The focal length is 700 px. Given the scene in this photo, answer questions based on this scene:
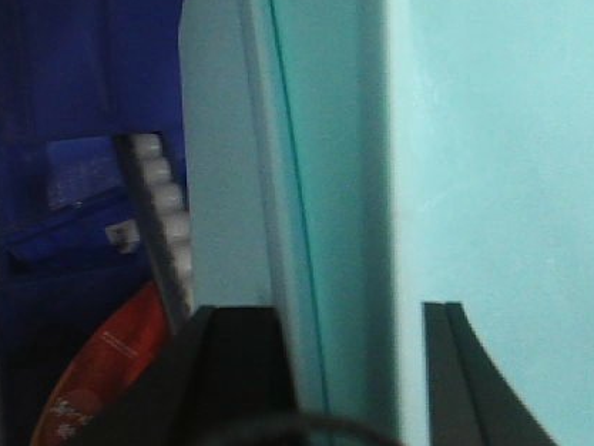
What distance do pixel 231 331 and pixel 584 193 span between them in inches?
6.13

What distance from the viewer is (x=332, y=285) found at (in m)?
0.11

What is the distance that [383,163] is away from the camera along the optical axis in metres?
0.09

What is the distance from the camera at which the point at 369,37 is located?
92mm

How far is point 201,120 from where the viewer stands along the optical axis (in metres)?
0.24

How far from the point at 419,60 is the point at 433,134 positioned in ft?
0.07

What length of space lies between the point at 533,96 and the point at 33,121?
0.47 metres

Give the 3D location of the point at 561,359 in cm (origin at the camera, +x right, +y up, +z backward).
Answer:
(8.1, -4.1, -21.9)

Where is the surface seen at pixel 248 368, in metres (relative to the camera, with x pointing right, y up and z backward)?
(-0.007, -0.020, -0.101)

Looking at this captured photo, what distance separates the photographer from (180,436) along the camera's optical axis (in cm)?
8.1

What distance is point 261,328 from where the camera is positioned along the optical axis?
112mm

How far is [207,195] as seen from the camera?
0.22 metres

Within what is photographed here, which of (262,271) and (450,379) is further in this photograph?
(262,271)

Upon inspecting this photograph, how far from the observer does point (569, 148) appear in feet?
0.73

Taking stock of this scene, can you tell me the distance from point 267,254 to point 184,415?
0.05m

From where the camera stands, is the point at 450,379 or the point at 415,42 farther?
the point at 415,42
